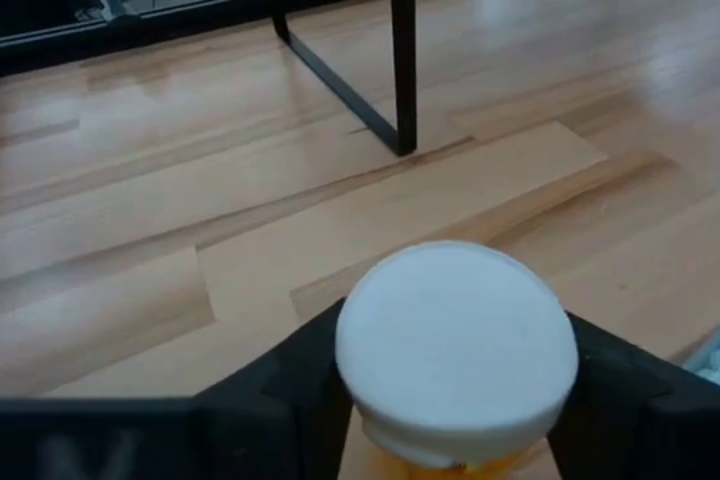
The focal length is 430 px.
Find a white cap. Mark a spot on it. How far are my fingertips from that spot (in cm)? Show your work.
Where the fingertips would meet: pixel (441, 320), depth ≈ 11.0 cm
White cap: pixel (456, 344), depth ≈ 7.8 cm
Ahead = object depth − fingertip depth = 7.8 − 11.0 = -3.2 cm
Right of the fingertips ≈ 0.0 cm
Down from the fingertips ≈ -0.1 cm
Total distance = √(ahead² + right² + down²) = √((-3.2)² + 0.0² + (-0.1)²) = 3.2 cm
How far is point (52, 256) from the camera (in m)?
0.196
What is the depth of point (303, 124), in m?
0.259
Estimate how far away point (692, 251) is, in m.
0.186
